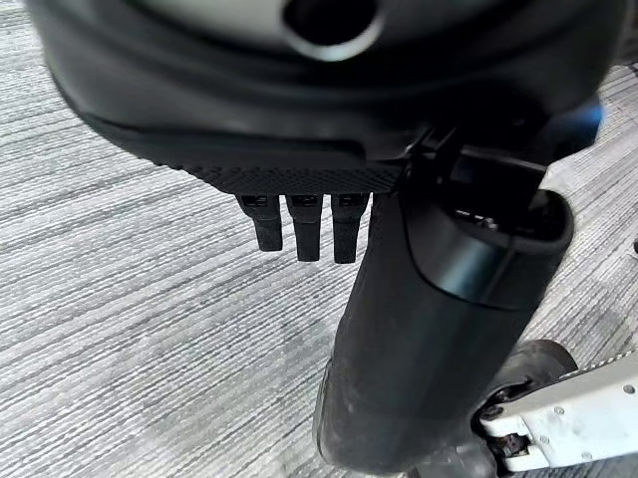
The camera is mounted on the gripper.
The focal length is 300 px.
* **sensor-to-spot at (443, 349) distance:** 7 centimetres
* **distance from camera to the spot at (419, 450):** 10 centimetres
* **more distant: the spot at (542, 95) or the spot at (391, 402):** The spot at (391, 402)
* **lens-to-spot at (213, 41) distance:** 4 centimetres
